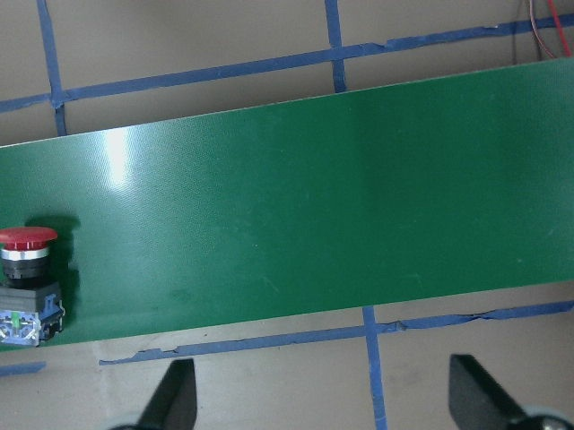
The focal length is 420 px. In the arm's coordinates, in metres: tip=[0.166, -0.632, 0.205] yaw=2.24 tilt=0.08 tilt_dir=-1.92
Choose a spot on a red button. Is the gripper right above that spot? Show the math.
Red button: at (19, 237)
Where the gripper would land: (315, 291)
Offset right in the image ~ -0.199 m
Offset up in the image ~ 0.044 m
Image right, in the arm's axes = (cos(yaw), sin(yaw)) = (cos(2.24), sin(2.24)) = (-0.620, 0.784)
Image up, in the arm's axes = (-sin(yaw), cos(yaw)) = (-0.784, -0.620)
Move = offset right * image right + offset up * image up = -0.199 * (-0.620, 0.784) + 0.044 * (-0.784, -0.620) = (0.089, -0.183) m
New position = tip + move = (0.166, -0.632) + (0.089, -0.183) = (0.255, -0.815) m
Length of the move = sqrt(0.089**2 + (-0.183)**2) = 0.203 m
Lined up (within 0.02 m)? 0.203 >= 0.02, so no
